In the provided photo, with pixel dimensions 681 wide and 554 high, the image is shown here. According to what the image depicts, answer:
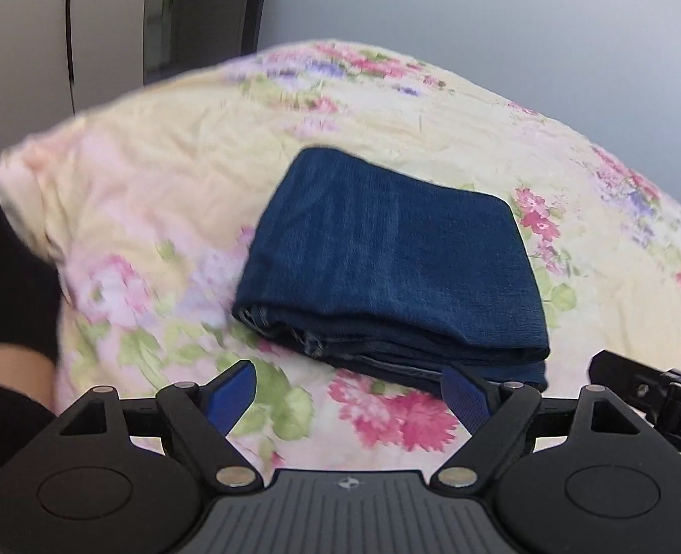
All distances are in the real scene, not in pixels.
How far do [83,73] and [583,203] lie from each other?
6.090 ft

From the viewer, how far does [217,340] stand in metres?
0.274

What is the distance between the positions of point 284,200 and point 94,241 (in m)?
0.180

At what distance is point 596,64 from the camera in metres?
1.390

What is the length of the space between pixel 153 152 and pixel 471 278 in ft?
1.200

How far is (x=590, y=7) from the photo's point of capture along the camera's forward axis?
1.214 metres

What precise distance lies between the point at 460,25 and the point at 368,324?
6.608ft

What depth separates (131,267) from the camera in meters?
0.285

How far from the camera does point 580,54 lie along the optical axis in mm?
1402

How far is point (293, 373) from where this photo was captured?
0.270m

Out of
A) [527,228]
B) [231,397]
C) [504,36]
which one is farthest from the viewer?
[504,36]

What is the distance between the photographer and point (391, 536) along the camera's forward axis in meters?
0.047

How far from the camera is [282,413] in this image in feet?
0.808

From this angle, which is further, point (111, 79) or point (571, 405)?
point (111, 79)

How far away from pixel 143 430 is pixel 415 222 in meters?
0.295

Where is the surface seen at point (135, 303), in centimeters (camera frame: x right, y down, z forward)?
(-16.2, 2.1, 26.6)

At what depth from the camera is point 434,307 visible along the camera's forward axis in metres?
0.285

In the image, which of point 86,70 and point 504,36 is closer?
point 86,70

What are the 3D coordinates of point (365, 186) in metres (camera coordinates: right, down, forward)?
(0.023, -0.085, 0.348)

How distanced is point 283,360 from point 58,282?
8.64 inches

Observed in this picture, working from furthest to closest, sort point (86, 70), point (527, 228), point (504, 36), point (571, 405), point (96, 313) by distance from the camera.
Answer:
point (504, 36)
point (86, 70)
point (527, 228)
point (96, 313)
point (571, 405)

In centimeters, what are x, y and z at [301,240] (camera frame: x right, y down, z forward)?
(-3.2, -3.0, 30.0)

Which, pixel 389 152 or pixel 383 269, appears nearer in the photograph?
pixel 383 269
